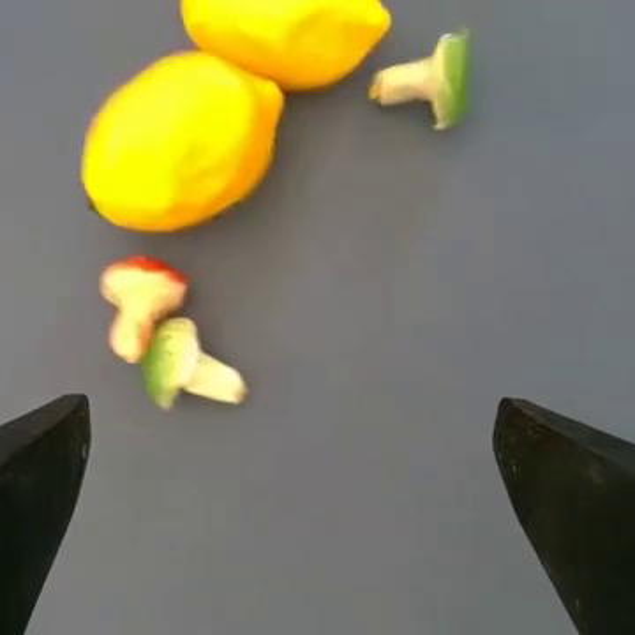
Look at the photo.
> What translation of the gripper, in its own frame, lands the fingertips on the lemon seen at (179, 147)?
left by 3.1 cm / up by 4.7 cm / forward by 8.6 cm
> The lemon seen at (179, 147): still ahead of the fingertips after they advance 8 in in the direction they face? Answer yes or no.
no
